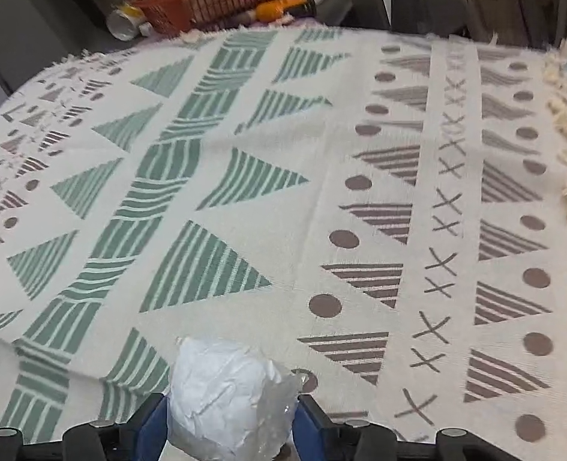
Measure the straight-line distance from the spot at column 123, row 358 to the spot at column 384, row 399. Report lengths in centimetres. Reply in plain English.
The segment joining the spot at column 123, row 358 and the spot at column 384, row 399 has a length of 14.7cm.
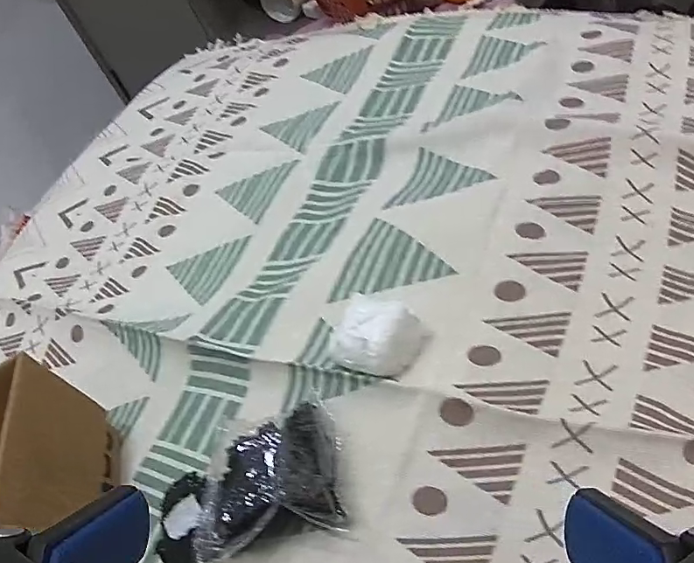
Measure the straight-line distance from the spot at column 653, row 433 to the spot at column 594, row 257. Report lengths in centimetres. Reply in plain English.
The segment joining the spot at column 653, row 433 and the spot at column 594, row 257 has a length of 12.6cm.
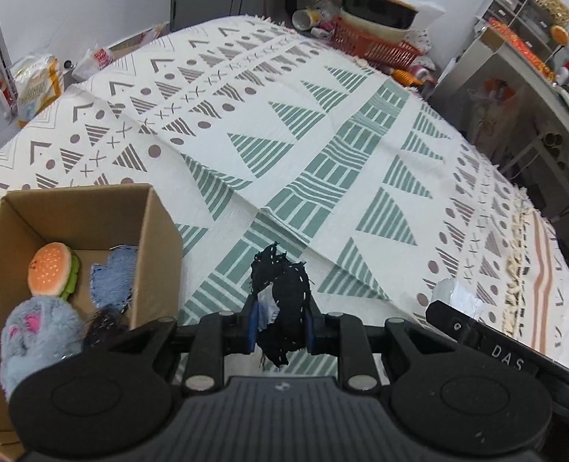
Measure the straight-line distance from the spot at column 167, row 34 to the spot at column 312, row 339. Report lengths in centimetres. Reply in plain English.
The segment joining the spot at column 167, row 34 and the spot at column 312, row 339 has a length of 161.7cm.
